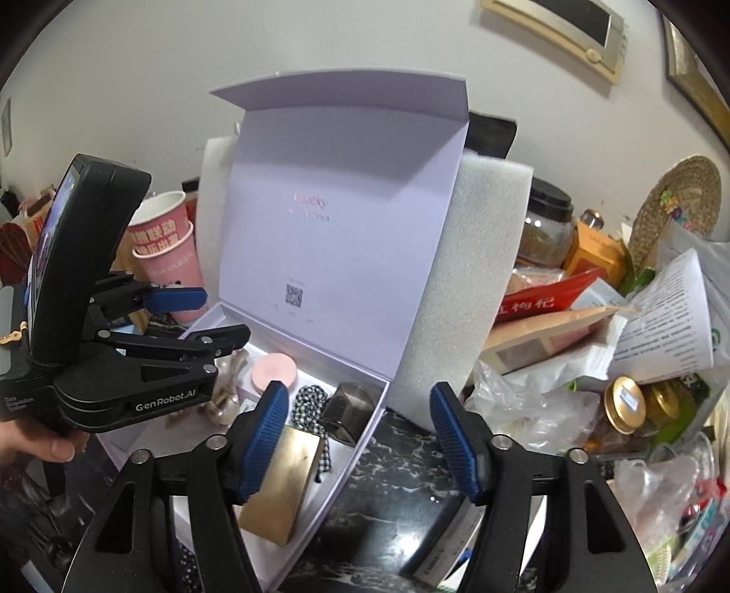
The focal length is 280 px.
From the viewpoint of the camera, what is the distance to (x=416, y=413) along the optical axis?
0.850ft

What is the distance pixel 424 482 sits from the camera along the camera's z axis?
23.1 cm

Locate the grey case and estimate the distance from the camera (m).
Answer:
(347, 406), 0.240 m

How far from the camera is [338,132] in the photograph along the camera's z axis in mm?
199

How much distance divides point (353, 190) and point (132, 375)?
0.639 ft

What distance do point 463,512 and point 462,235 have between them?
23.3 cm

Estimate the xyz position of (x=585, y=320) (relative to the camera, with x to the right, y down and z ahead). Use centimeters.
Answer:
(16.6, 0.7, 15.8)

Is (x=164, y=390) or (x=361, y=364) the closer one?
(x=164, y=390)

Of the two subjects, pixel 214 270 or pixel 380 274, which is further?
pixel 214 270

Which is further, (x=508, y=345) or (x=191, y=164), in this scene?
(x=191, y=164)

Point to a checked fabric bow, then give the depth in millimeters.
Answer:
[310, 402], 262 millimeters

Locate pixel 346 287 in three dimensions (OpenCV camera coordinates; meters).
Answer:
(-0.011, -0.020, 0.235)

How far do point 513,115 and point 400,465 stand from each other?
1.585 ft

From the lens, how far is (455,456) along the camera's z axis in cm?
7.4

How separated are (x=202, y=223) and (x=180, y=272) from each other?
0.216 ft

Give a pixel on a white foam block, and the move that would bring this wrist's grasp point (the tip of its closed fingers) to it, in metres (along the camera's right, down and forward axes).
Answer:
(466, 274), offset (0.075, -0.063, 0.062)

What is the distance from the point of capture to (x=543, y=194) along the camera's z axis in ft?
0.889

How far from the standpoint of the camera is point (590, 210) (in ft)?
1.104

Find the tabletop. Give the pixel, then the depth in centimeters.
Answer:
[397,479], 23.4 centimeters

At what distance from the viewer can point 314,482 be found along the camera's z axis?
0.224 meters

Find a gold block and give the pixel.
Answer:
(283, 484)

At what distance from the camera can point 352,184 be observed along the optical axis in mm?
207
